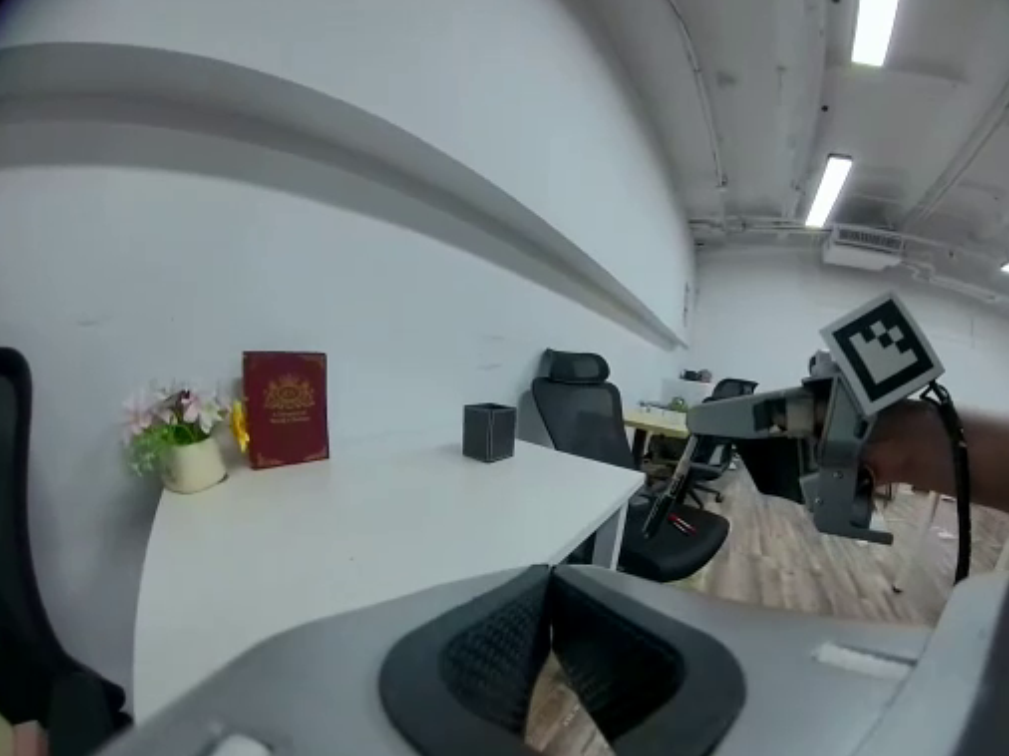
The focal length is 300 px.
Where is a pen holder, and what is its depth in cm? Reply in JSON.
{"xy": [489, 431], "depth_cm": 62.6}
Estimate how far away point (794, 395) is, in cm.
17.1
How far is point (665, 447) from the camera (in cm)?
230.2
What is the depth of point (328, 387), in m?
0.602
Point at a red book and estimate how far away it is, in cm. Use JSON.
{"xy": [284, 407], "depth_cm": 46.0}
